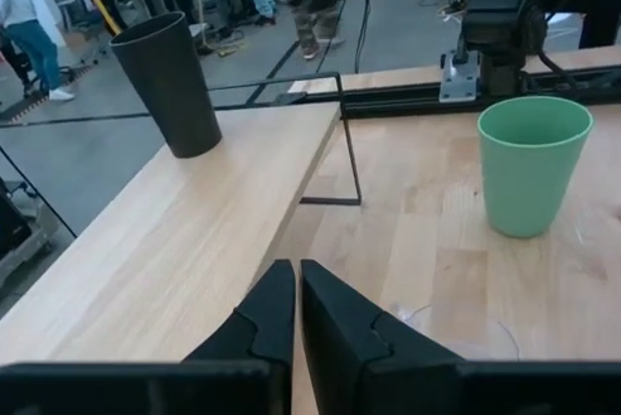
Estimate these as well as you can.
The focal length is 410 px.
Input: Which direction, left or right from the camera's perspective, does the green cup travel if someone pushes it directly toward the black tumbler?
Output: Left
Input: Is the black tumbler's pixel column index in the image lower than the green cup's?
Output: Yes
